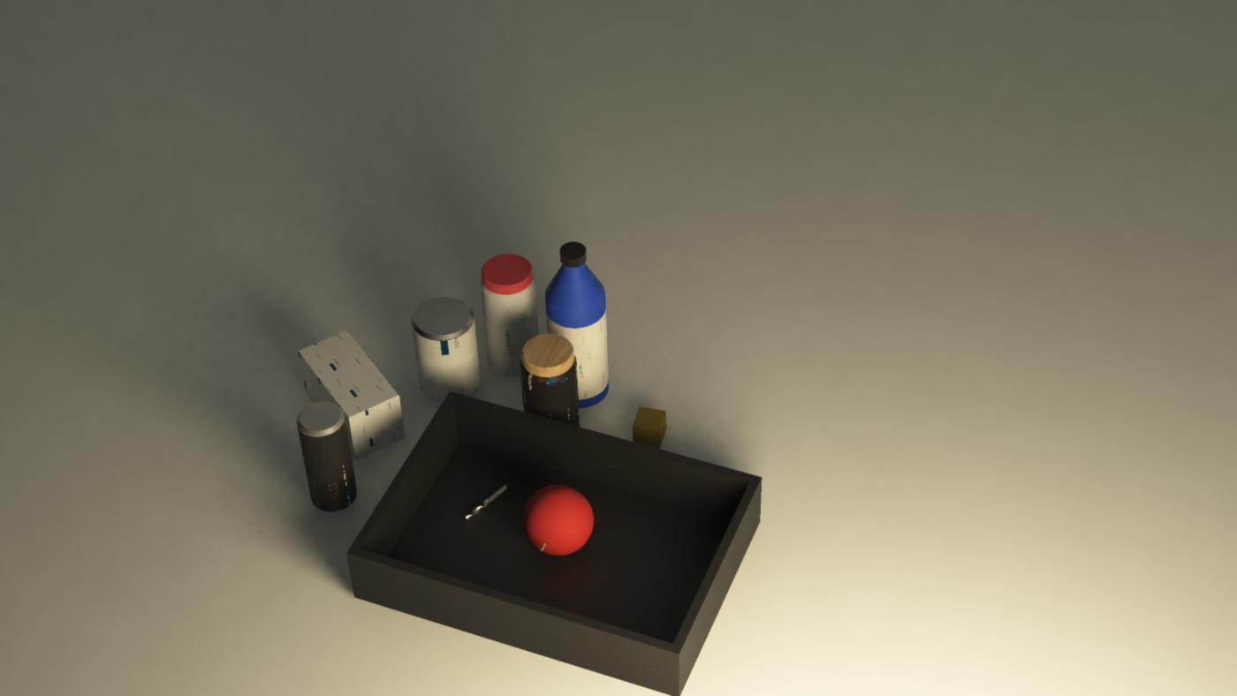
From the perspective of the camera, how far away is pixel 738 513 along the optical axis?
2234 mm

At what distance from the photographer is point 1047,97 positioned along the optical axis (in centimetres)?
287.1

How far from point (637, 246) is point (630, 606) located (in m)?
0.593

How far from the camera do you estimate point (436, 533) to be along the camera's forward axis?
2.319 m

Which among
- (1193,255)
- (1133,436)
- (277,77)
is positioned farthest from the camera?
(277,77)

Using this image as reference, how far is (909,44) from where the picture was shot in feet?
9.735

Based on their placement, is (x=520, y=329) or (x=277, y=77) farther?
(x=277, y=77)

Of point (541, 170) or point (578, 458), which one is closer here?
point (578, 458)

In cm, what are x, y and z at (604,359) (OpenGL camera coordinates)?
(-1.6, -1.3, -242.9)

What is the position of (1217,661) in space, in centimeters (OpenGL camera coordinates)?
(63.0, -33.1, -217.0)

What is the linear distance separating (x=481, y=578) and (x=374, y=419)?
0.794 ft

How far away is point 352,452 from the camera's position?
94.66 inches

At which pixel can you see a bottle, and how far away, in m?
(580, 321), 2.359 m

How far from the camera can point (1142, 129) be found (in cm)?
281.5

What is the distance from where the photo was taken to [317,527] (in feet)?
7.652

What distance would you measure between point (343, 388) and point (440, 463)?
0.143 m

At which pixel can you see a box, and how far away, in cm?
[353,392], 238.4 cm

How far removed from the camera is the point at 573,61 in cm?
295.6

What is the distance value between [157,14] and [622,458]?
46.67 inches
